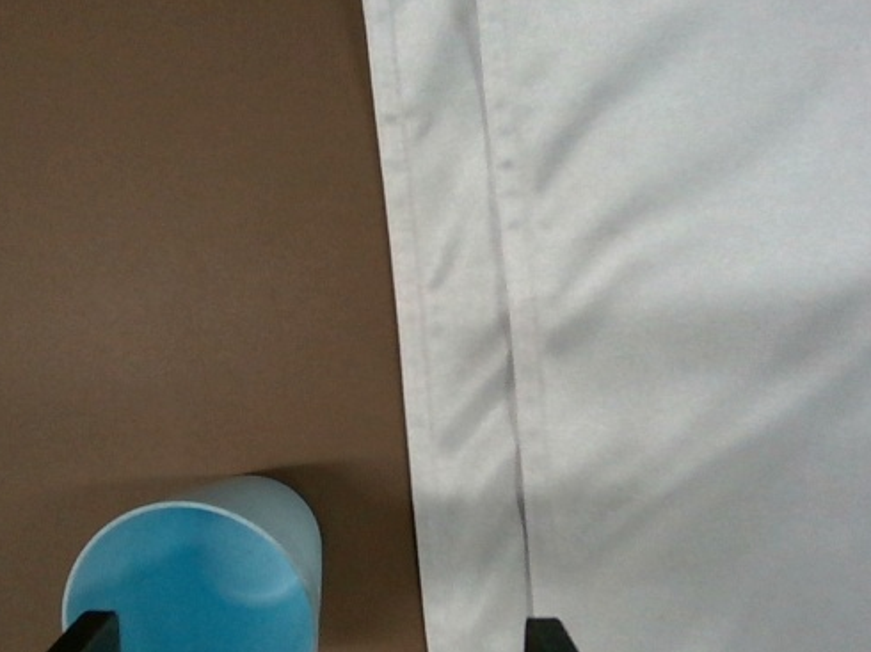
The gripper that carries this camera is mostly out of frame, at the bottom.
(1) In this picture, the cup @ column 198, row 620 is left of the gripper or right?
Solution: left
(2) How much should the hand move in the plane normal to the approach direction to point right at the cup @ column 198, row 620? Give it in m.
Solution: left by 0.054m, down by 0.036m
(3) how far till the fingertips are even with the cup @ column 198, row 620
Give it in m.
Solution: approx. 0.097m
